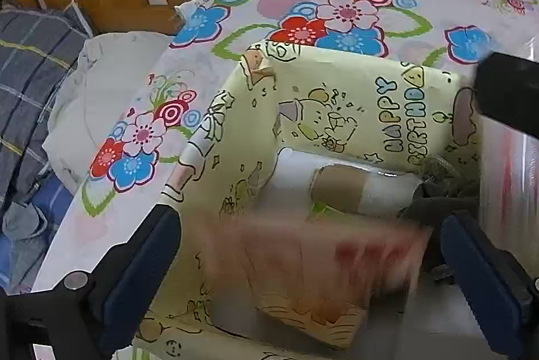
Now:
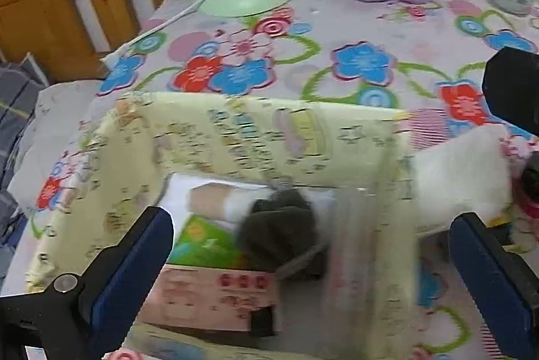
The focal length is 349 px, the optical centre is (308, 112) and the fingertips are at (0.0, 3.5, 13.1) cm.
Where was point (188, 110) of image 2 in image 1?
[347, 74]
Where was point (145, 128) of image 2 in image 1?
[274, 90]
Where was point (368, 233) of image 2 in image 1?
[538, 235]
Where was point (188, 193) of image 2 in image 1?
[313, 175]
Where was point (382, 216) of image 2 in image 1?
out of view
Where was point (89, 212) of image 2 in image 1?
[203, 198]
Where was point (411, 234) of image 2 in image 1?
out of view
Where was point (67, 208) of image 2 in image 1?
[179, 194]
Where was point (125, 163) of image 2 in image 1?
[246, 133]
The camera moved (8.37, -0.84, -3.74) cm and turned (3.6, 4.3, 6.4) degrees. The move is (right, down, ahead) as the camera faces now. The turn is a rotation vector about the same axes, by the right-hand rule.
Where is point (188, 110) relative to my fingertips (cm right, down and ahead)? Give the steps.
In image 1: (347, 74)
Lens distortion: small
With the camera's turn undone = (347, 74) rotated by (-3.6, -4.3, -6.4) degrees = (317, 94)
Parallax in x = 317 - 188 = 129 px
Pixels from centre = 317 - 308 = 9 px
Depth = (focal length * move right - pixels from centre * move ahead) / parallax = (349 * 8.37 - 9 * (-3.74)) / 129 = (2921.13 - (-33.66)) / 129 = 2954.79 / 129 = 22.9 cm
Right of the camera ≈ -8.2 cm
Down from the camera ≈ -0.2 cm
Offset = (right, down, depth) - fingertips = (-8.2, -0.2, 22.9) - (0.0, 3.5, 13.1) = (-8.2, -3.7, 9.8) cm
Between the fingers? no
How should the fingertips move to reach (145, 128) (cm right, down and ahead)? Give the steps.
In image 1: (274, 90)
Lens distortion: too large to triangulate
Depth by eye ≈ 23.6 cm
Right of the camera ≈ -12.0 cm
Down from the camera ≈ 1.2 cm
Offset = (right, down, depth) - fingertips = (-12.0, 1.2, 23.6) - (0.0, 3.5, 13.1) = (-12.0, -2.3, 10.5) cm
Between the fingers? no
